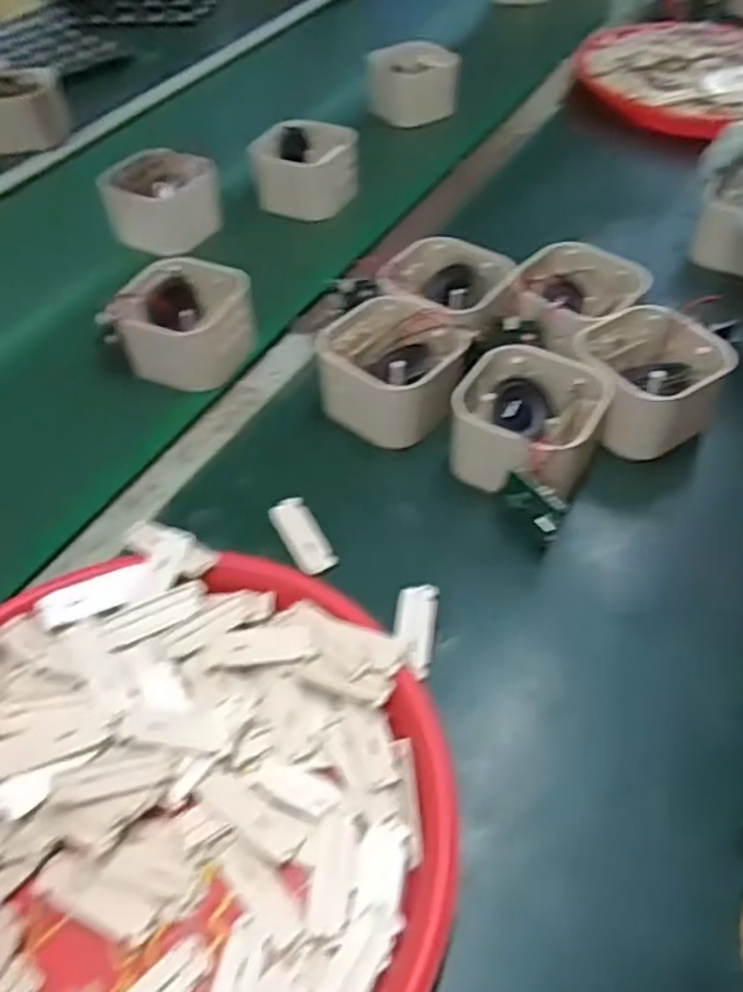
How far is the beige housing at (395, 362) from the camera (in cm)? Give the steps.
Edges: (314, 343), (473, 343)
Physical size: about 11.6 cm
Apparent size = 473 - 314 = 159 px
Focal length: about 760 px
Depth = focal length * physical size / apparent size = 760 * 11.6 / 159 = 55.4 cm
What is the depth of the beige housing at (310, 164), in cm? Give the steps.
Edges: (250, 169), (359, 169)
Physical size: about 10.9 cm
Apparent size = 359 - 250 = 109 px
Depth = focal length * physical size / apparent size = 760 * 10.9 / 109 = 76.0 cm
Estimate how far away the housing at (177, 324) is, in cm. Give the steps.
Edges: (98, 324), (257, 325)
Physical size: about 12.7 cm
Apparent size = sqrt((257 - 98)^2 + (325 - 324)^2) = 159 px
Depth = focal length * physical size / apparent size = 760 * 12.7 / 159 = 60.7 cm
